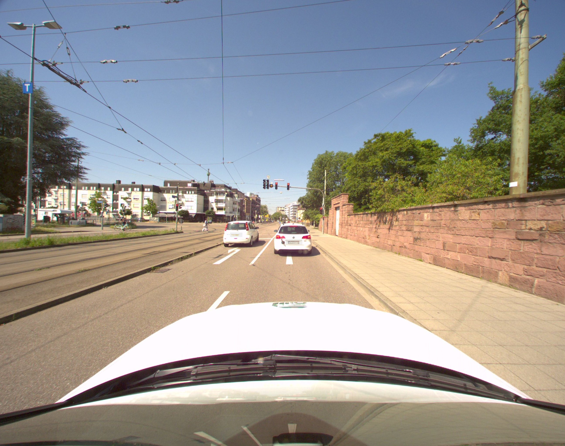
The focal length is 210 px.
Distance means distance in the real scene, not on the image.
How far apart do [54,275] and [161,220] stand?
71.5 metres

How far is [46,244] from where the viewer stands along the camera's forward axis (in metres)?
9.88

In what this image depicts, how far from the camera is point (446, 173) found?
28.9 feet

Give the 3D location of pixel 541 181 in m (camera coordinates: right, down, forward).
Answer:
(20.18, -3.19, 16.72)

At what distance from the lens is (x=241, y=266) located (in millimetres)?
7315

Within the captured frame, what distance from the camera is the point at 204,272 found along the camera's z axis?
6.43 m

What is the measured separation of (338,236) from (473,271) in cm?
1417

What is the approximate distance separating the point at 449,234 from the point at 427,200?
8.64ft

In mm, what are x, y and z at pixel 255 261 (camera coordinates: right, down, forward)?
(-1213, 1500, 8203)

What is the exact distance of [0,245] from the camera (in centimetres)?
872

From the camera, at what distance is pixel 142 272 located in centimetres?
634

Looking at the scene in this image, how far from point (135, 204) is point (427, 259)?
85.8 metres

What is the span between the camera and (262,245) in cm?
1282

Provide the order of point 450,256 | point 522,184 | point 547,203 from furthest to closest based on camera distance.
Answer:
point 522,184
point 450,256
point 547,203

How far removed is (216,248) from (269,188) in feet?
47.8

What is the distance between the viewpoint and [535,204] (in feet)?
13.2

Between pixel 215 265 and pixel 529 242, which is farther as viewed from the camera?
pixel 215 265

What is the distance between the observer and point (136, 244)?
12.5 metres

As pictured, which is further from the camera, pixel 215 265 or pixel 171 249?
pixel 171 249

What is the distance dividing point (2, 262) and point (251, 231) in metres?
9.32

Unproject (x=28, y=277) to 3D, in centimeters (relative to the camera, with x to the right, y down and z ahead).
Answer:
(-642, 137, 527)

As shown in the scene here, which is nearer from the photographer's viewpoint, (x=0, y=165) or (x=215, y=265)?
(x=215, y=265)

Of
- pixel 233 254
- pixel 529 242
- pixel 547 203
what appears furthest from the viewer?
pixel 233 254
